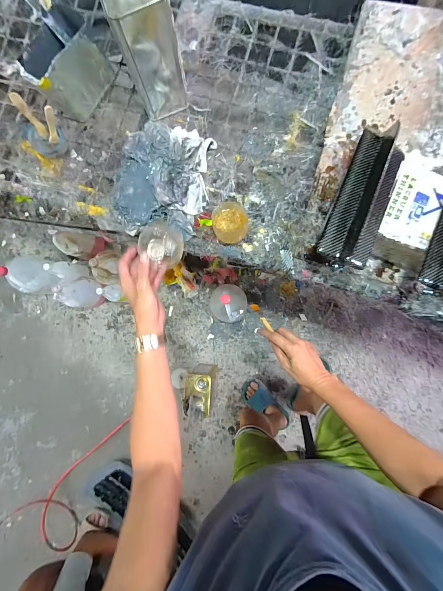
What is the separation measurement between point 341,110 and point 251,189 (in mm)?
270

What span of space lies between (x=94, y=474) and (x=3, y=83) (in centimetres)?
155.0

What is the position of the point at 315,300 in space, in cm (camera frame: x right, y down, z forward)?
(43.1, 2.1, 130.7)

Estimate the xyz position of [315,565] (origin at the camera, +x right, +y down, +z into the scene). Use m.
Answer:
(0.073, 0.208, 0.221)

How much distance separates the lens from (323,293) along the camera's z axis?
4.281 ft

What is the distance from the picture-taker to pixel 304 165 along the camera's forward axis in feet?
2.21

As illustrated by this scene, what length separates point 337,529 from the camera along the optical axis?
27.2cm

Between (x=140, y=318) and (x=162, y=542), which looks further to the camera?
(x=140, y=318)

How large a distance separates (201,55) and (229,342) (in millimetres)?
1045

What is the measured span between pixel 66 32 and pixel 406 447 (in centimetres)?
103.1

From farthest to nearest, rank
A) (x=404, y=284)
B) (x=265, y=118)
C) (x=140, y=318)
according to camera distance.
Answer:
1. (x=265, y=118)
2. (x=404, y=284)
3. (x=140, y=318)

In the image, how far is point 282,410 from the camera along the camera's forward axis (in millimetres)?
1287

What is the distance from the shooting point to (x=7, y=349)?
1.46 metres

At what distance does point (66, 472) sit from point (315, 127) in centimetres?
170.9

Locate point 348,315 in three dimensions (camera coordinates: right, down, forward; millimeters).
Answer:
(578, 90, 1305)

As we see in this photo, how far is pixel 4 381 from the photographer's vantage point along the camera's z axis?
1.45 metres

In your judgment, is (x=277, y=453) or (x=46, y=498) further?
(x=46, y=498)

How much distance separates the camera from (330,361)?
51.18 inches

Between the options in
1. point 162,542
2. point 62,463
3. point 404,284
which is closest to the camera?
point 162,542

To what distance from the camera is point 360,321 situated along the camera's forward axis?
4.236 feet

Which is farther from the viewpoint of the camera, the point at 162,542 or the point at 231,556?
the point at 162,542

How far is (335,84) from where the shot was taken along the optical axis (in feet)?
2.20

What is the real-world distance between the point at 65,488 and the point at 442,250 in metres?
1.74
